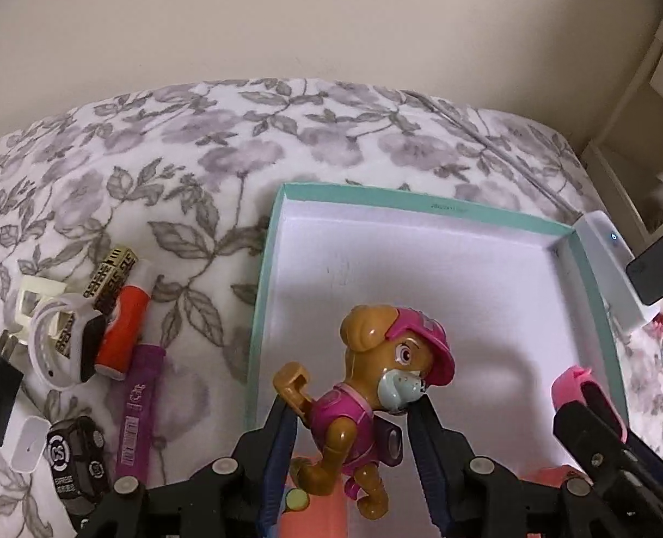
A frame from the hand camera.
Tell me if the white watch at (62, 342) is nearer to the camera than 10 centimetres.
No.
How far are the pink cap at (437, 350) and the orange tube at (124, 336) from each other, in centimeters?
15.6
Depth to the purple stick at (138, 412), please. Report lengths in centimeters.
14.1
